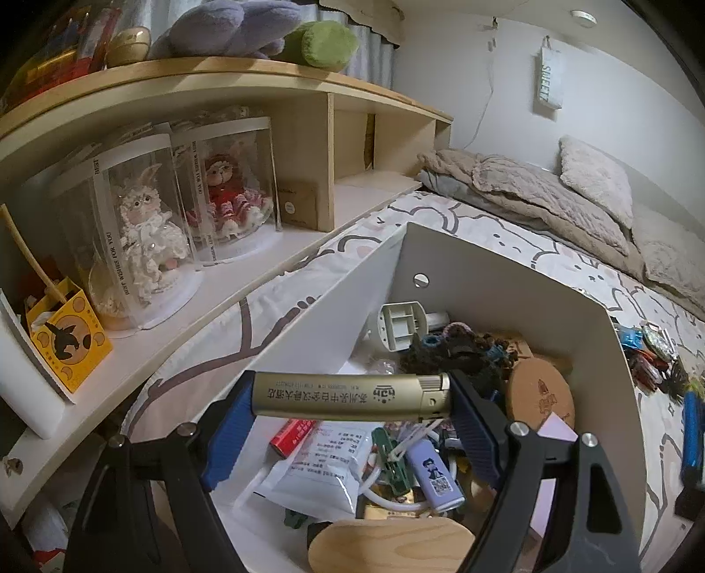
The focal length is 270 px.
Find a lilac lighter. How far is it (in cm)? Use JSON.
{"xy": [434, 476], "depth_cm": 14.9}
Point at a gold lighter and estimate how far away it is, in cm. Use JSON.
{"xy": [350, 395], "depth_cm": 10.2}
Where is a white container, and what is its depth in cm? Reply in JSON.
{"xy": [494, 273], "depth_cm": 26.1}
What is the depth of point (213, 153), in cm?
34.4
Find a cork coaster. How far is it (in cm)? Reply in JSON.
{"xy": [540, 397], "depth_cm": 18.2}
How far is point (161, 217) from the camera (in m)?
0.276
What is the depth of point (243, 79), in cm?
19.8
